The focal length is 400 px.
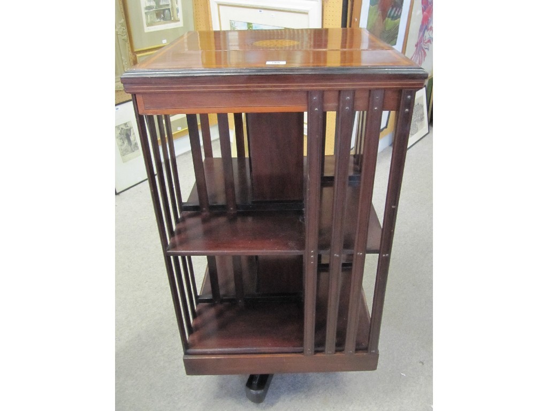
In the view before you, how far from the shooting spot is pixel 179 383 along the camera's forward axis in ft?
4.62

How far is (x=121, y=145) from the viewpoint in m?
2.52

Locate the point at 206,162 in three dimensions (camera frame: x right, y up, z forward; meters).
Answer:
(-0.24, 0.16, 1.43)

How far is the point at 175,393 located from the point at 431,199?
1809 millimetres

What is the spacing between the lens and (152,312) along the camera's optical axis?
1687 mm

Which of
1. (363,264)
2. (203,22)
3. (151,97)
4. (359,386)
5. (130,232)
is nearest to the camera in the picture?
(151,97)

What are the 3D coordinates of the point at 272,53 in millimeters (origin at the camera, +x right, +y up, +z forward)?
(-5, 379, 991)

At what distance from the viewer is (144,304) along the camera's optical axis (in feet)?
5.67

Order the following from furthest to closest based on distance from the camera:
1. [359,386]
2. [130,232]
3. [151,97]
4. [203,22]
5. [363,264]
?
[203,22] → [130,232] → [359,386] → [363,264] → [151,97]

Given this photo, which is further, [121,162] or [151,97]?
[121,162]

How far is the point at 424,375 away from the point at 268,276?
66cm

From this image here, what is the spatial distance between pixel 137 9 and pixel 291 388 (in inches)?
90.4

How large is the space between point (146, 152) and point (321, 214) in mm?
514

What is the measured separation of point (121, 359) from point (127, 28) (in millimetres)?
1945

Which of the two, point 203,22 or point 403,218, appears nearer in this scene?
point 403,218

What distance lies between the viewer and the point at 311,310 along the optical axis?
112 centimetres

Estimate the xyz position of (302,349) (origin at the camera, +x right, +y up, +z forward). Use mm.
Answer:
(85, -435, 1197)

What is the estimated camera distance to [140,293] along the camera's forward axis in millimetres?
1784

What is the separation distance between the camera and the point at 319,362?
1.21 m

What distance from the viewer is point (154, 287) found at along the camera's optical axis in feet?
5.96

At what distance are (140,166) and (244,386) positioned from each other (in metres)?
1.73

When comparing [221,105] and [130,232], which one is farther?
[130,232]

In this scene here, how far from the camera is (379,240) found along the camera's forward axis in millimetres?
1067
